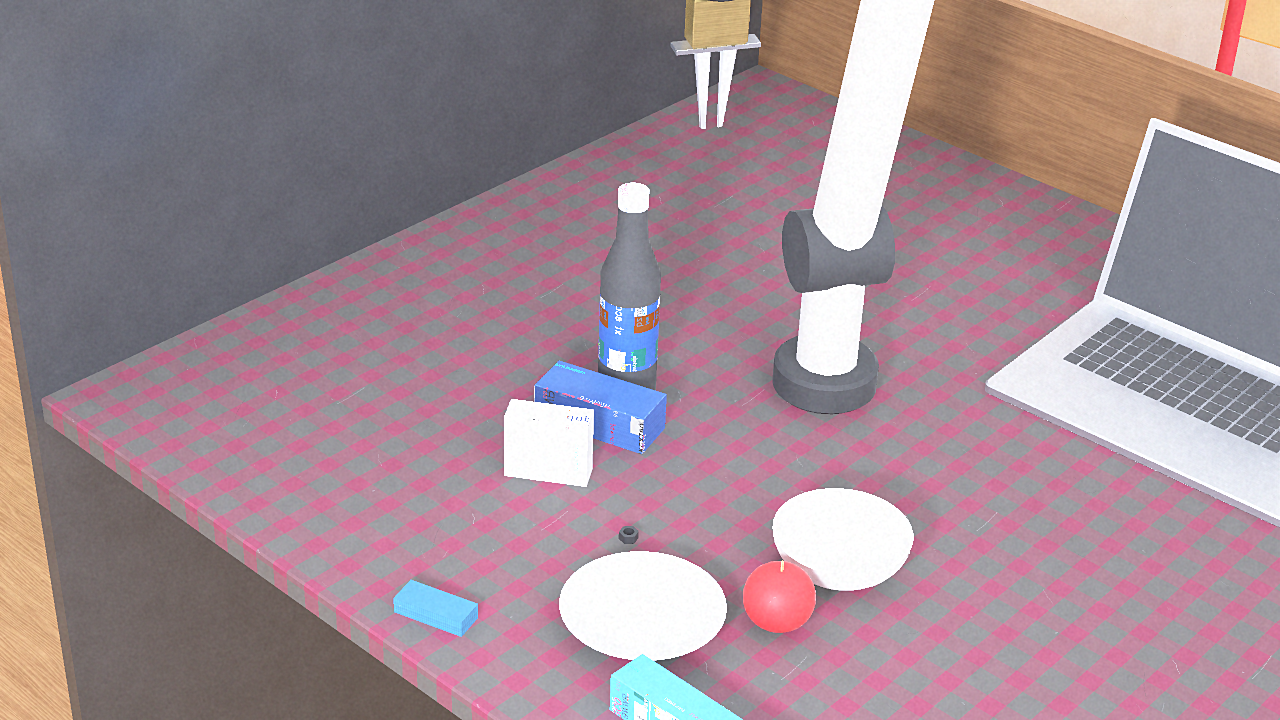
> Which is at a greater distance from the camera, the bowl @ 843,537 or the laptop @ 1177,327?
The laptop.
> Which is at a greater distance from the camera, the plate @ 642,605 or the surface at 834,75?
The surface at 834,75.
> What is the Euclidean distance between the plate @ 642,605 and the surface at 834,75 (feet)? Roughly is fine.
3 feet.
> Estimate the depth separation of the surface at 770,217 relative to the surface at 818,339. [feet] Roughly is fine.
1 foot.
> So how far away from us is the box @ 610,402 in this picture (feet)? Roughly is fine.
7 feet.
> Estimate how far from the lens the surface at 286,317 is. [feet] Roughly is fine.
7 feet.
